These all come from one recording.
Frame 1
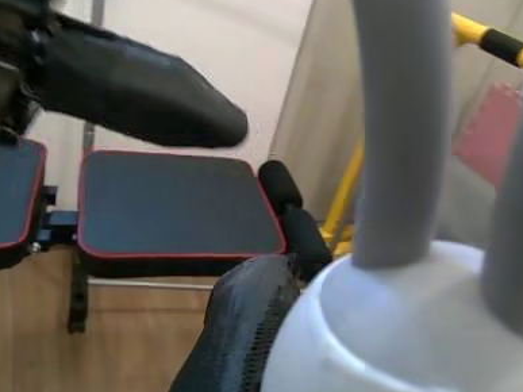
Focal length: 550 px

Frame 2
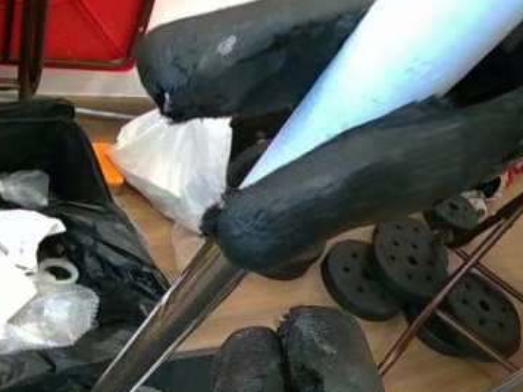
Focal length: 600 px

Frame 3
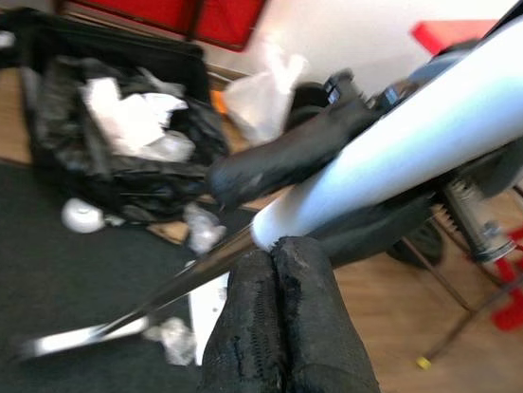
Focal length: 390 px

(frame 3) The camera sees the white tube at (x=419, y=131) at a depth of 0.134 metres.
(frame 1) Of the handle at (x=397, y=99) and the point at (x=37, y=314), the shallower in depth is the handle at (x=397, y=99).
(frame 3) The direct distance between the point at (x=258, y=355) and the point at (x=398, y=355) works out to 1.114 metres.
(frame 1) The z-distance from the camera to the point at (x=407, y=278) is 0.063 metres.
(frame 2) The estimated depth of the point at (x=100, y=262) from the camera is 0.802 metres.
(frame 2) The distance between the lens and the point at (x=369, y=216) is 0.122 metres.
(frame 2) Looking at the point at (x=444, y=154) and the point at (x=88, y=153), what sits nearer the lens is the point at (x=444, y=154).
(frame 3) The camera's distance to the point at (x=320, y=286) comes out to 0.074 metres.
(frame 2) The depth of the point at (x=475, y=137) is 0.126 metres.
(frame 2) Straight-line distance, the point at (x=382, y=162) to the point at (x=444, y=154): 0.015 metres.
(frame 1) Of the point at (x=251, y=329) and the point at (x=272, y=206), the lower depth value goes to the point at (x=251, y=329).
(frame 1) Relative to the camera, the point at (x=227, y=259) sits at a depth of 0.809 metres.
